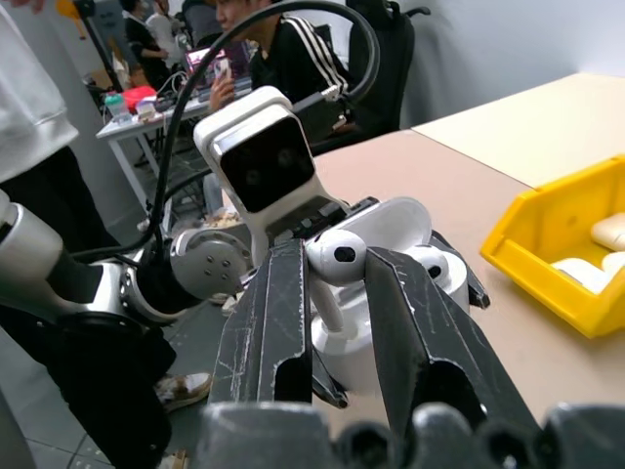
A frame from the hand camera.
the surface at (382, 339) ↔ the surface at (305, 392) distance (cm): 2.5
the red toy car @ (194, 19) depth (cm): not in this picture
